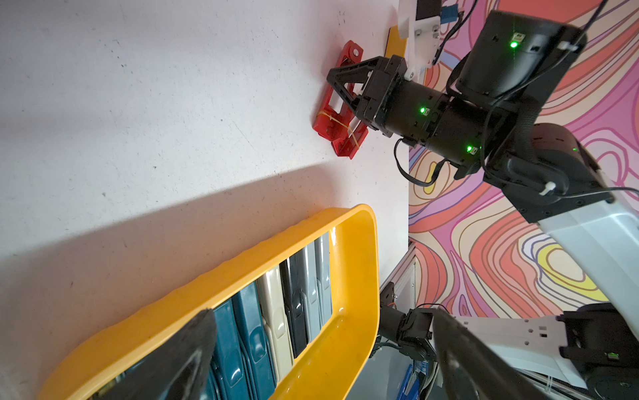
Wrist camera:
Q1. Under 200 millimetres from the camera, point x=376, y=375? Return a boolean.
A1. false

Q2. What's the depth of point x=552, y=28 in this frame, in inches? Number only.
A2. 6.5

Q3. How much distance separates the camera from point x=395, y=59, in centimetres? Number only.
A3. 25.2

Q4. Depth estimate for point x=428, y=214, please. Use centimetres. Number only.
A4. 70.0

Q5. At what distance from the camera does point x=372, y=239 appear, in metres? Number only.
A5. 0.342

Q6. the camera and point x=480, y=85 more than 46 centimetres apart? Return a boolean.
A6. false

